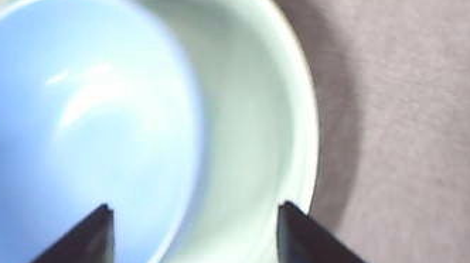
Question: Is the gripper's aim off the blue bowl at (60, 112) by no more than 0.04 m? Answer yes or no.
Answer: no

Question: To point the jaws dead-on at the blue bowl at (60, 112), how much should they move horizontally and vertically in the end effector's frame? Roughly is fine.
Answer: Left 6 cm, down 6 cm.

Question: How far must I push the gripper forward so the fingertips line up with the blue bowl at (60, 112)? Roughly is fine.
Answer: About 17 cm.

